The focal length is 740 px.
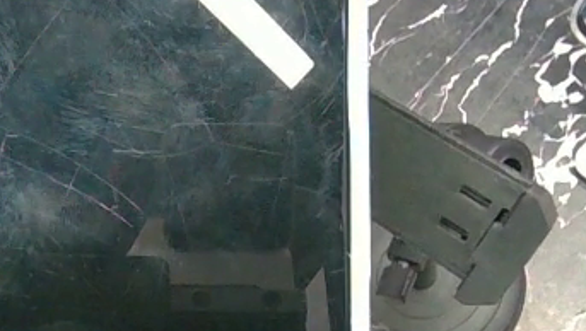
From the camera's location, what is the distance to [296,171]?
0.12 metres

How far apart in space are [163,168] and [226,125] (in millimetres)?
12

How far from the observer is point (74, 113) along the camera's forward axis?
11.2 cm

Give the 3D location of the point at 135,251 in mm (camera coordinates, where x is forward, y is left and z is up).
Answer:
(112, 24, -13)

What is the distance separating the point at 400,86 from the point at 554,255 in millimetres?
143

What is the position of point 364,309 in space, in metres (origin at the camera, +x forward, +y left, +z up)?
(0.116, -0.011, -0.022)

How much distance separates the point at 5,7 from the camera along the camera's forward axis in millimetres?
111

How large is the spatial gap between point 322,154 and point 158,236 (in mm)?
28

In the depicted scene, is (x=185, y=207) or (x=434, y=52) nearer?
(x=185, y=207)

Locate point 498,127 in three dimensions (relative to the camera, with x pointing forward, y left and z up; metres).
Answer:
(0.481, -0.123, 0.022)

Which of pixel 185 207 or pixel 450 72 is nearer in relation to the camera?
pixel 185 207

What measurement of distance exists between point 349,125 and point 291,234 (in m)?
0.02

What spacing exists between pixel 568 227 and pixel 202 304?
14.90 inches

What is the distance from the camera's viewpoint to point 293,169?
116 millimetres

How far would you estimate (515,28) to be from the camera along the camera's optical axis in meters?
0.50

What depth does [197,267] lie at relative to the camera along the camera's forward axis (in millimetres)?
113

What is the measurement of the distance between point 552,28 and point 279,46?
1.370ft

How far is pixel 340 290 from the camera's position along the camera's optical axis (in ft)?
0.38

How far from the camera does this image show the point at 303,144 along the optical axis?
117 millimetres

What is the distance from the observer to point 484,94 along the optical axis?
1.608ft
